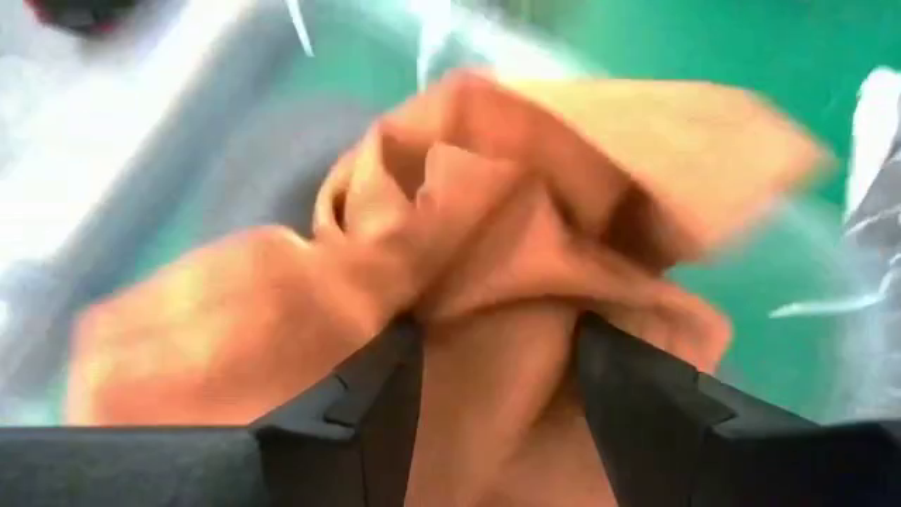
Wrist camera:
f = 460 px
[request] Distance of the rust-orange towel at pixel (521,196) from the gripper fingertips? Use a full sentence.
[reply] The rust-orange towel at pixel (521,196) is located 36 mm from the end effector's fingertips.
